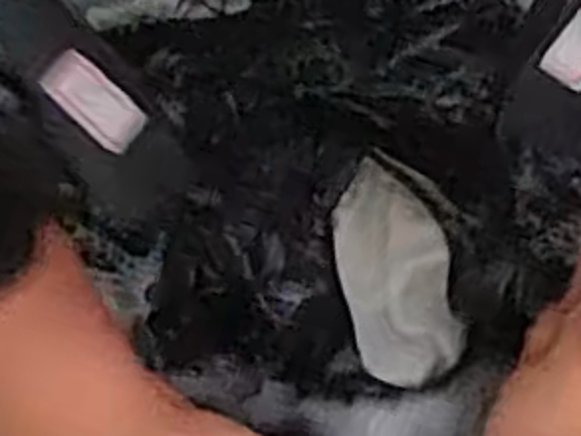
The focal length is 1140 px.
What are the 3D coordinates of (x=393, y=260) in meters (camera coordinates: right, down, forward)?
(0.037, 0.015, 0.408)

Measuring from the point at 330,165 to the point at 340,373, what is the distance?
80 mm

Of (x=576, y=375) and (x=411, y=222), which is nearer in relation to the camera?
(x=576, y=375)

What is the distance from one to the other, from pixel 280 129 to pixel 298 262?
50mm

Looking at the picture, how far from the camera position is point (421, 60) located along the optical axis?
1.399 ft

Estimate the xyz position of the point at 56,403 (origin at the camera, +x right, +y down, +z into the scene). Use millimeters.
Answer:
(-63, 50, 305)

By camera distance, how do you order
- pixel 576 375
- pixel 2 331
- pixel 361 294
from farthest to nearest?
pixel 361 294 > pixel 576 375 > pixel 2 331

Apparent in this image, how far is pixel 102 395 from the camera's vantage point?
315 millimetres

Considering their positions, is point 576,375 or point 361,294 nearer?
point 576,375

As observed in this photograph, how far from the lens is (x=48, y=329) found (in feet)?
0.991

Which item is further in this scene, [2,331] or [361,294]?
[361,294]

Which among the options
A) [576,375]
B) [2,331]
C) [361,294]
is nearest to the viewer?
[2,331]

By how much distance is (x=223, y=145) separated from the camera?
16.53 inches

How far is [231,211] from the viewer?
0.418 meters

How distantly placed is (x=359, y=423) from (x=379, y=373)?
0.067 ft

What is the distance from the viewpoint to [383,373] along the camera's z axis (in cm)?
42.9

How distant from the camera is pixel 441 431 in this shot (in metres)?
0.429

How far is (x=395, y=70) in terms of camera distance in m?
0.428

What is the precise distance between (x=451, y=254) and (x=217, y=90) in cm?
10.6

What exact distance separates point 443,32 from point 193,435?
0.607 feet

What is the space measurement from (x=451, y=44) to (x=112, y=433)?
7.86 inches

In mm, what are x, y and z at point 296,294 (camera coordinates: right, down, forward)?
(2, 28, 415)

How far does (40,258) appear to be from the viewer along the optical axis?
0.301m
